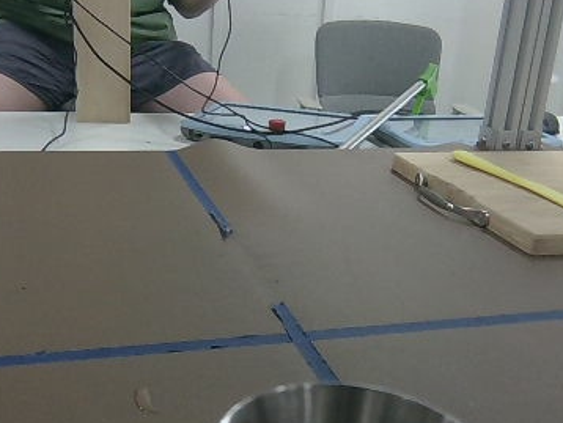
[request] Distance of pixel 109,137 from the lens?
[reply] 121.4 cm
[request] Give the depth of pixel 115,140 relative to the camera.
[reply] 119.5 cm
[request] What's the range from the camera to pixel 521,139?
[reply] 82.7 cm
